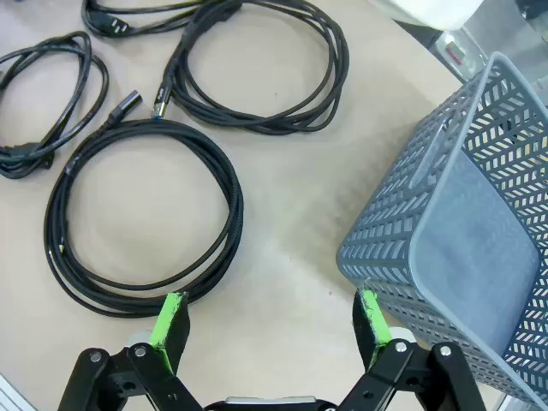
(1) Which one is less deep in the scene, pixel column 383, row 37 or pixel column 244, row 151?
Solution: Pixel column 244, row 151.
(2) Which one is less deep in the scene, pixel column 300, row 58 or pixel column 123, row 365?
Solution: Pixel column 123, row 365.
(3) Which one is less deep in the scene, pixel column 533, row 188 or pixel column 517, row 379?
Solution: Pixel column 517, row 379.
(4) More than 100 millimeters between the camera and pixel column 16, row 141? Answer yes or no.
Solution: Yes.
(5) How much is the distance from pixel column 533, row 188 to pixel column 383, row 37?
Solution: Approximately 250 millimeters.
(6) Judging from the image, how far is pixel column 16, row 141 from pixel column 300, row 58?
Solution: Approximately 297 millimeters.
